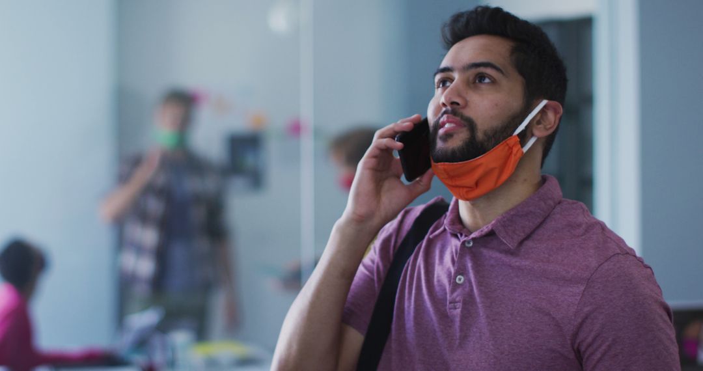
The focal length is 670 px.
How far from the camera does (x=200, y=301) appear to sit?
3432mm

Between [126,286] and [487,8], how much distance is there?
2.44 meters

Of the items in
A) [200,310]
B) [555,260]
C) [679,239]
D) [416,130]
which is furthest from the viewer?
[200,310]

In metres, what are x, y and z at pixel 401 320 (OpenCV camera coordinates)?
(0.11, 0.30, 1.46)

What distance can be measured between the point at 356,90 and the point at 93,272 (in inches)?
63.0

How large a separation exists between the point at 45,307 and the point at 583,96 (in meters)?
2.85

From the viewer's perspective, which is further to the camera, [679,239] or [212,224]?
[212,224]

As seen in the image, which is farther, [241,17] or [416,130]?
[241,17]

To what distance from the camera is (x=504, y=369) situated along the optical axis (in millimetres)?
1271

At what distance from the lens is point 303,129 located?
11.5 ft

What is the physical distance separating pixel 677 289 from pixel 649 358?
70.1 inches

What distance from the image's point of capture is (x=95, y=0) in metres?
3.32

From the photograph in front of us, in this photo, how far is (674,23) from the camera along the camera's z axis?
9.09ft

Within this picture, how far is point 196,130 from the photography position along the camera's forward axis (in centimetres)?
343

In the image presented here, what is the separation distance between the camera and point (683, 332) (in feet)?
8.33

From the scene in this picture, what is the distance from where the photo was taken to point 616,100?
3.08 metres

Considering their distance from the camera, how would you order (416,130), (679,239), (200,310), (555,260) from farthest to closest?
(200,310) > (679,239) > (416,130) > (555,260)

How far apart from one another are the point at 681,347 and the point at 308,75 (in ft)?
6.96

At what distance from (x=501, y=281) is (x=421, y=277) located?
195 mm

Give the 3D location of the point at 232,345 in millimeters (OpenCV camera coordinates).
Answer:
(-614, 826, 3455)

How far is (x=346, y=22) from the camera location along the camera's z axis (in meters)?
3.46

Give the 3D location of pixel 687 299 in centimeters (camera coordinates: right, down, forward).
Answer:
(137, 46, 273)
